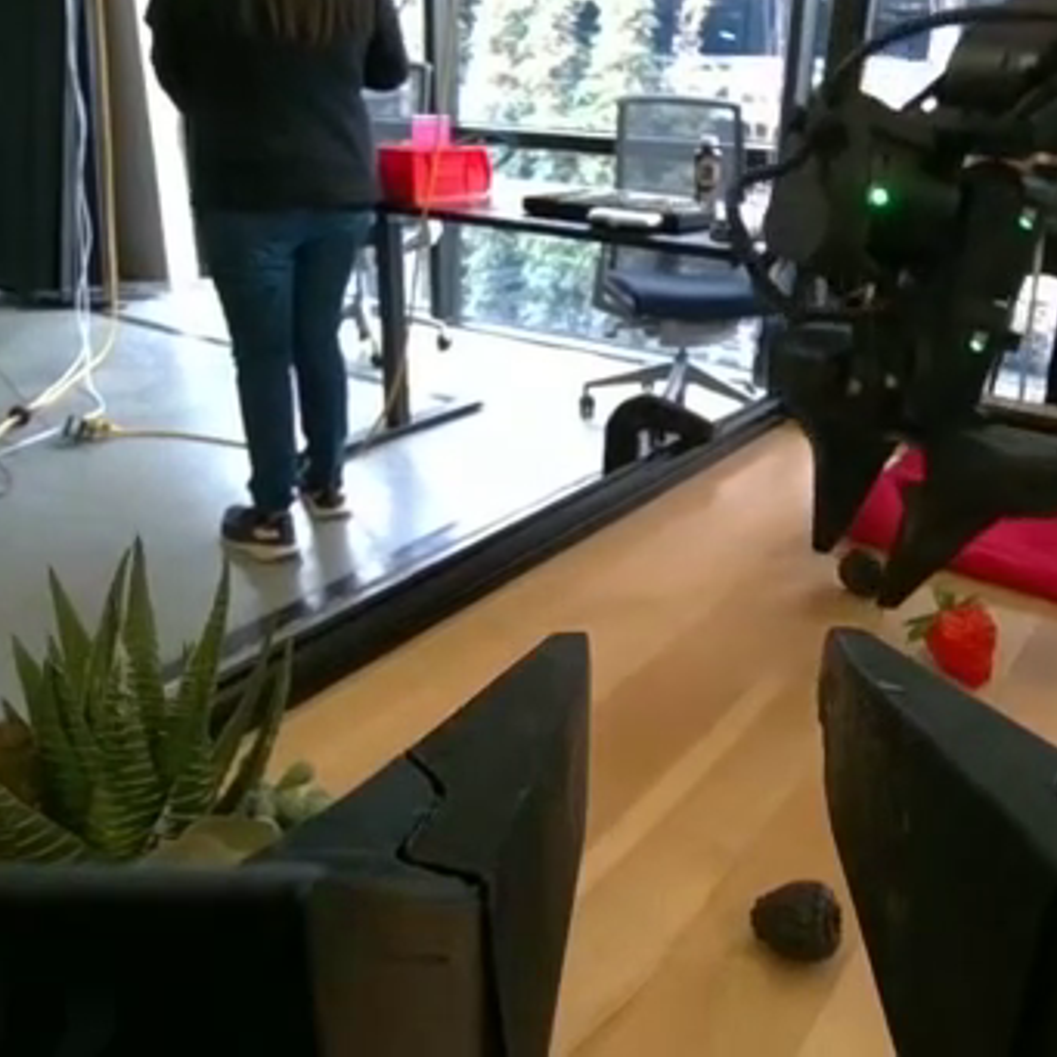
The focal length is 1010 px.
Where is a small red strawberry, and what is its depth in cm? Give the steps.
Pixel: (959, 627)
Edges: (936, 612), (993, 669)
Size in the image = √((993 - 936)² + (669 - 612)²) = 81 px
Real size ≈ 3.6 cm
Depth = focal length · real size / size in the image = 1010 · 3.6 / 81 = 44.9 cm
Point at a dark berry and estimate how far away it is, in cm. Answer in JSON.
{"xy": [791, 919], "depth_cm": 31.6}
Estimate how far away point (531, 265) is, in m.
3.946
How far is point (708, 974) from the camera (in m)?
0.310
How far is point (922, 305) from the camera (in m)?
0.447
